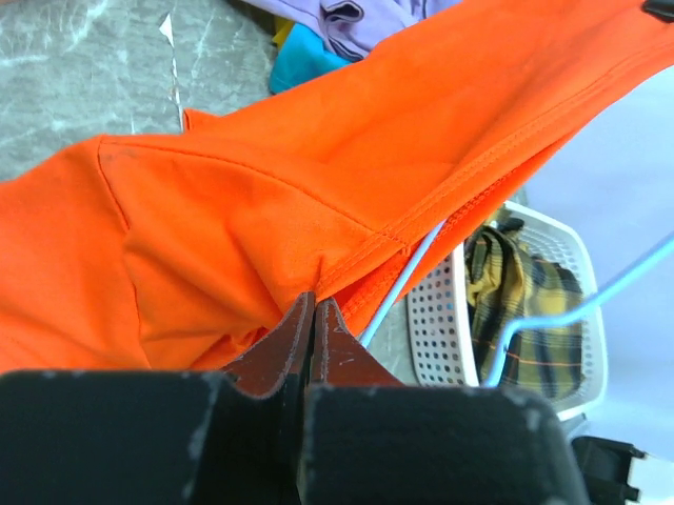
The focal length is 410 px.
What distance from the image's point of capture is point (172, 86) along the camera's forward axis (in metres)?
0.321

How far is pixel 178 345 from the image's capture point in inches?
8.90

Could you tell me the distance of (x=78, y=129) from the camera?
27.1 centimetres

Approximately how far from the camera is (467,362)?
35.6cm

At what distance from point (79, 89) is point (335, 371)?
29.4 cm

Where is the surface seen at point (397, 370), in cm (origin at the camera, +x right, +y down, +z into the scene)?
(6.3, 11.9, 42.2)

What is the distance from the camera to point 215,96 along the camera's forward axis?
13.56 inches

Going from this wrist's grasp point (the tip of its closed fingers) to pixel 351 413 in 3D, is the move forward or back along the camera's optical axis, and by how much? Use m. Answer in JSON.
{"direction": "back", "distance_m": 0.117}

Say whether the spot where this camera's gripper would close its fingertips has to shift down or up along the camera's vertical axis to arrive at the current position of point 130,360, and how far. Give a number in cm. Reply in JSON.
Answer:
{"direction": "down", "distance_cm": 4.0}

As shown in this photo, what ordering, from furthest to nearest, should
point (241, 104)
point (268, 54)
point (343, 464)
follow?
point (268, 54), point (241, 104), point (343, 464)

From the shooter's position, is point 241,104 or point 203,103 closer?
point 203,103

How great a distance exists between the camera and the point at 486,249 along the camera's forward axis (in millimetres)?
411

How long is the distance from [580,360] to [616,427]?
0.685 ft

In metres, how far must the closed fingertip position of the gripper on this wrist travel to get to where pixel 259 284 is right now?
0.043

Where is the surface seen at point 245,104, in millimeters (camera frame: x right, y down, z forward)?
(-79, -133, 362)

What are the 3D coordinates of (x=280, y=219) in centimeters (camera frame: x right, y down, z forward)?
(-2.2, -1.5, 16.8)

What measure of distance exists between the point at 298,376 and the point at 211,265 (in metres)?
0.124

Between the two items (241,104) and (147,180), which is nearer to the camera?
(147,180)

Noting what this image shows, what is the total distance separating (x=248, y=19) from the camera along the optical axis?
1.251ft

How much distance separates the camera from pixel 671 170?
58.2 centimetres

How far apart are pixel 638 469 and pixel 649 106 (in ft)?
1.647

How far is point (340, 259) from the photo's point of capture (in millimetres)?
154

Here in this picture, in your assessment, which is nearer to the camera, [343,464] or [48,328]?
[343,464]

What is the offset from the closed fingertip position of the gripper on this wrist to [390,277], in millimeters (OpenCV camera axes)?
(26, -10, 2)

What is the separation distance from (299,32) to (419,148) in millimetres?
195

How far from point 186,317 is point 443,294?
0.256 m

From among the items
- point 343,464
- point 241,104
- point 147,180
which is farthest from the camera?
point 241,104
